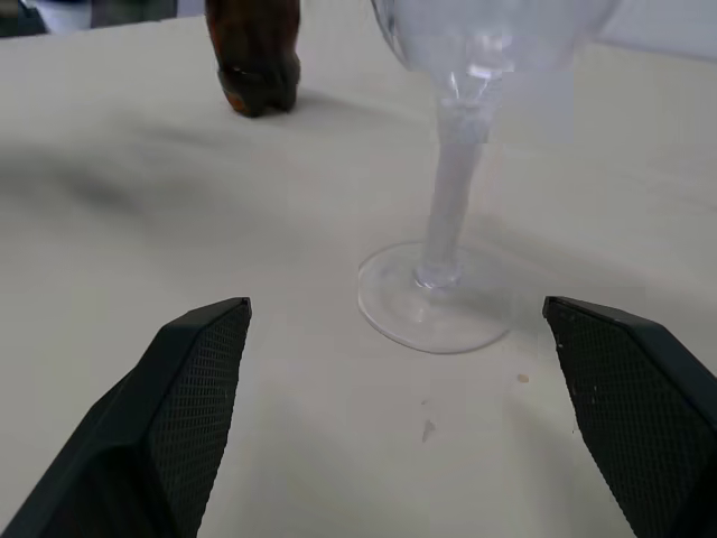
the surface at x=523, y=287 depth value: 203 millimeters
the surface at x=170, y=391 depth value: 62 millimeters
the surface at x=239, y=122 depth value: 346 millimeters
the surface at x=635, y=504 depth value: 69 millimeters
